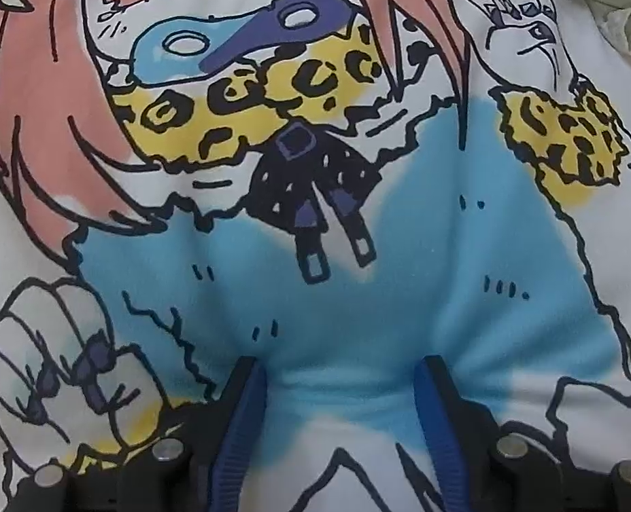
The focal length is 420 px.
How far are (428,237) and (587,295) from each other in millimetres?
57

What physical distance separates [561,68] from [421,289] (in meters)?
0.13

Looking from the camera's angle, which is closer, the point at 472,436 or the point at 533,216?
the point at 472,436

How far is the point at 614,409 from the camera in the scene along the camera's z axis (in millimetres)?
97

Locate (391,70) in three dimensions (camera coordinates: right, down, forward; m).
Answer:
(0.025, -0.063, 0.131)

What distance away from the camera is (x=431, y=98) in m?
0.13

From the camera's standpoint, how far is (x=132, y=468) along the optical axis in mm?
66

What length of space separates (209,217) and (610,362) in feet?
0.42

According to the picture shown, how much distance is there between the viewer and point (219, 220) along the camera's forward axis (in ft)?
0.36

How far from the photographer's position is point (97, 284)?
0.10m

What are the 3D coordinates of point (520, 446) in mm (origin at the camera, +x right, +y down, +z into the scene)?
(39, 38, 68)

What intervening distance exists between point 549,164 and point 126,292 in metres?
0.14

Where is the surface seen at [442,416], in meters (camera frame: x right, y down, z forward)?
(0.028, 0.036, 0.086)

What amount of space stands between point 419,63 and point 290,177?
0.07 metres

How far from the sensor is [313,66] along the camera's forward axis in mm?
126

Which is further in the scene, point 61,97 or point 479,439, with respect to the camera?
point 61,97

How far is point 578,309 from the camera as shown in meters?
0.11

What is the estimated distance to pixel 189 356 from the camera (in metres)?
0.10

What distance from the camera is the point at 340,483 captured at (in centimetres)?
9.2

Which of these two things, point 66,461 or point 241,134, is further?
point 241,134
